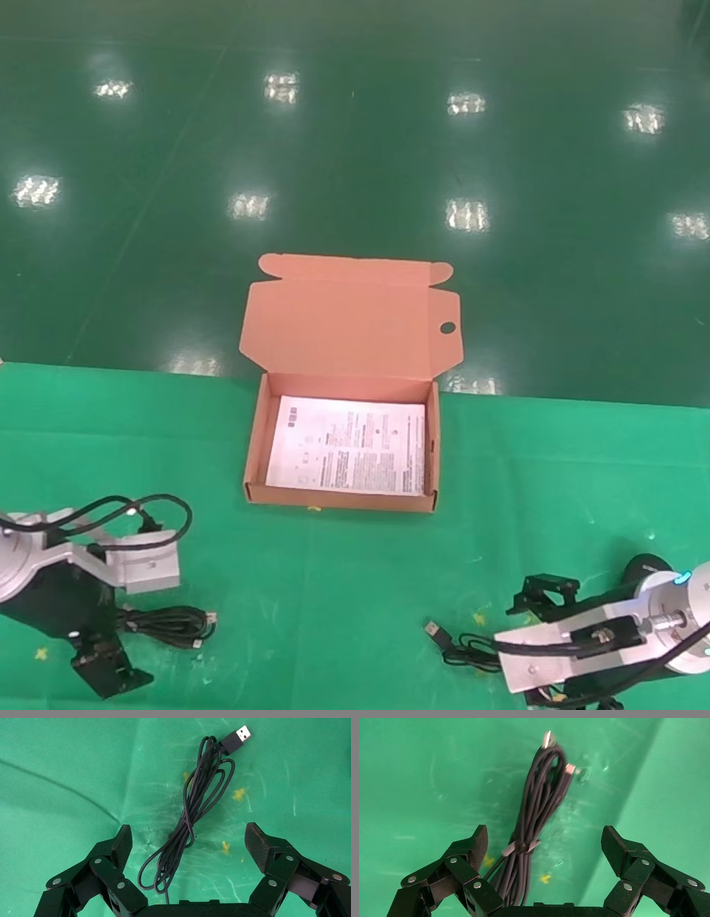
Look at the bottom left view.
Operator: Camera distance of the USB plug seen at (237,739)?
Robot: The range from the camera to the USB plug seen at (237,739) is 163 mm.
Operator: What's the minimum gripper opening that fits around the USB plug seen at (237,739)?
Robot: Edge to edge, the USB plug seen at (237,739) spans 15 mm.
